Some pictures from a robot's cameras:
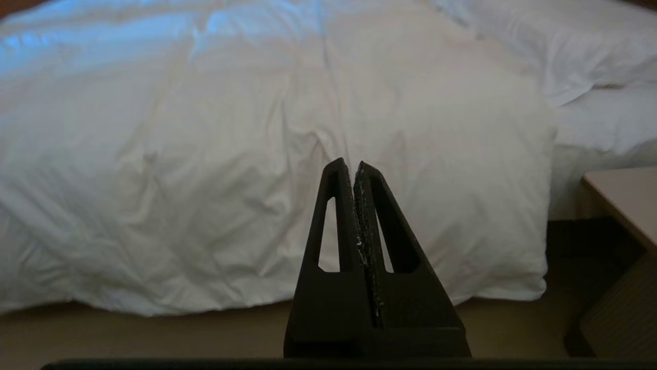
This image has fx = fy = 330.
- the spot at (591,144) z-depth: 67.0 cm
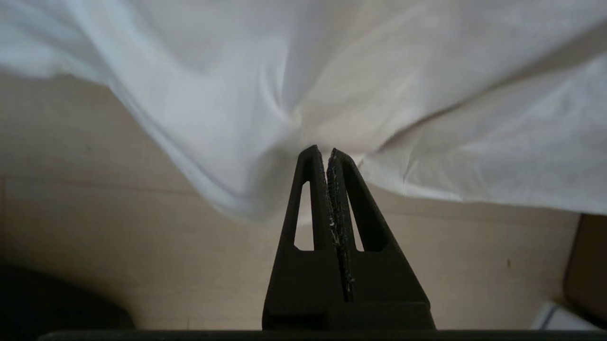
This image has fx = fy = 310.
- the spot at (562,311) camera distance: 58.6 cm
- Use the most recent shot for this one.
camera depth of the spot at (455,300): 54.6 cm
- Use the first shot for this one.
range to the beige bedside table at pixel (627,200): 59.9 cm
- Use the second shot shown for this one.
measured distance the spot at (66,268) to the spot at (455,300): 63.4 cm
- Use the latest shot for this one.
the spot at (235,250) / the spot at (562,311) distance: 63.1 cm
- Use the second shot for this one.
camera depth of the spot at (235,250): 48.5 cm
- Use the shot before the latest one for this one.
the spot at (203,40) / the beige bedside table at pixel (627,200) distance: 109.5 cm
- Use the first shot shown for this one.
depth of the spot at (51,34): 102.3 cm
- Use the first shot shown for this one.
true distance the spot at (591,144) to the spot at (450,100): 32.1 cm
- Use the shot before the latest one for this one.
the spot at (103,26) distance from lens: 108.8 cm
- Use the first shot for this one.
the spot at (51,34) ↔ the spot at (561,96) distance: 143.2 cm
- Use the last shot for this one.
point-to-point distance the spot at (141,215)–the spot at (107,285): 12.1 cm
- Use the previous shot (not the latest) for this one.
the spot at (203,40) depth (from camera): 98.0 cm
